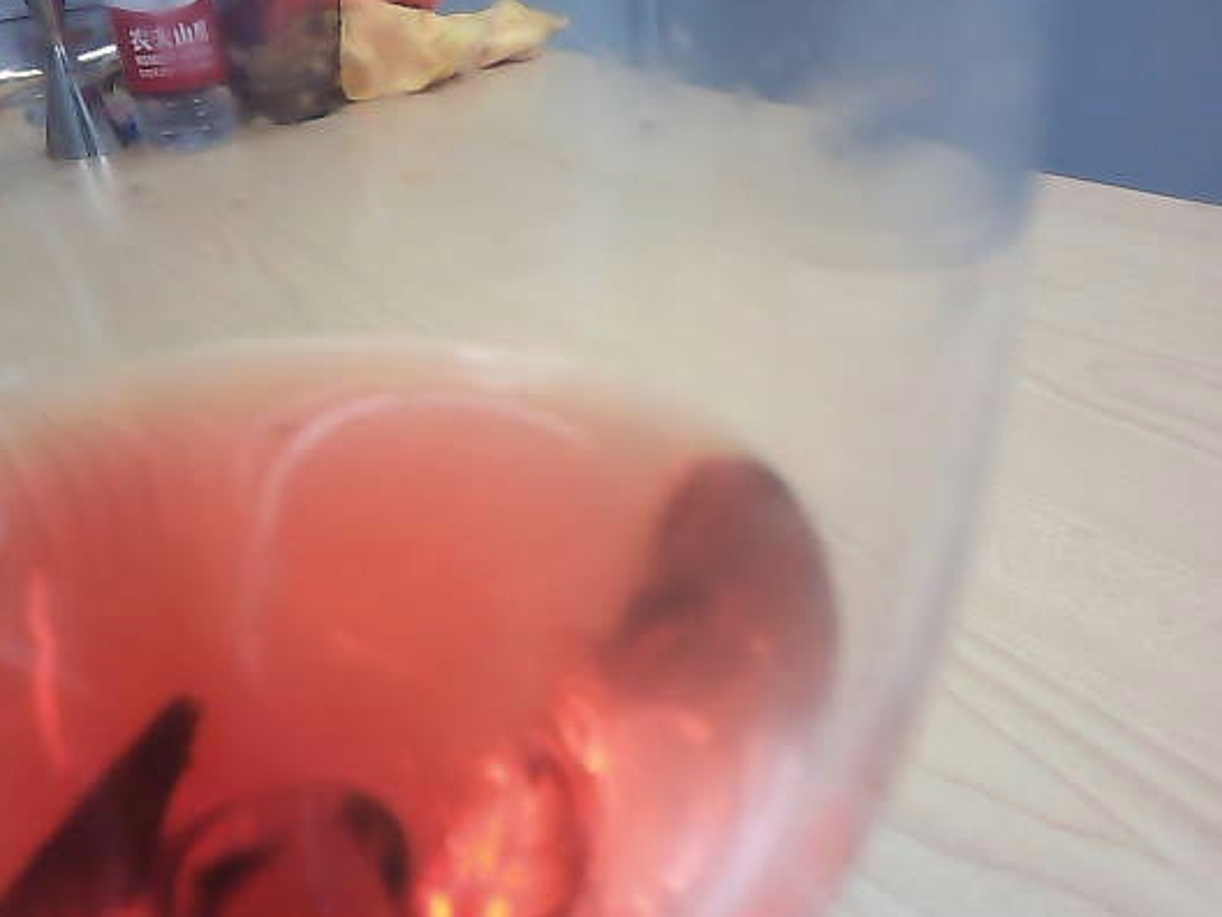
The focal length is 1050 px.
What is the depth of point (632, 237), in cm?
50.5
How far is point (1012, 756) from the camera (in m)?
0.224
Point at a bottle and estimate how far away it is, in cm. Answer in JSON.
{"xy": [163, 19], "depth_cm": 68.3}
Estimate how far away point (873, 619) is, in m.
0.263
